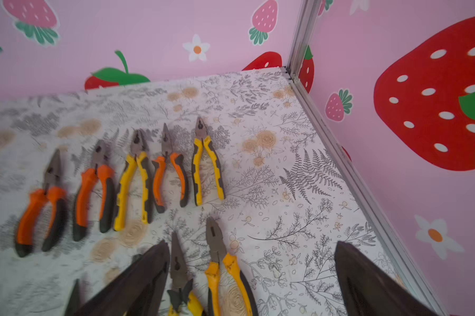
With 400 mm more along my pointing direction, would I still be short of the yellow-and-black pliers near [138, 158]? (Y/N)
N
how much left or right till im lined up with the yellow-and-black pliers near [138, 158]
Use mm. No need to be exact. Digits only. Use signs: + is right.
-214
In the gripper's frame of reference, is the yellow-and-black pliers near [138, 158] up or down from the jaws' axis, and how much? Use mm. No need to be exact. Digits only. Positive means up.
-70
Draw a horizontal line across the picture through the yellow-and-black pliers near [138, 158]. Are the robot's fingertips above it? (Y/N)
N
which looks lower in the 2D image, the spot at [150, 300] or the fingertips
the spot at [150, 300]
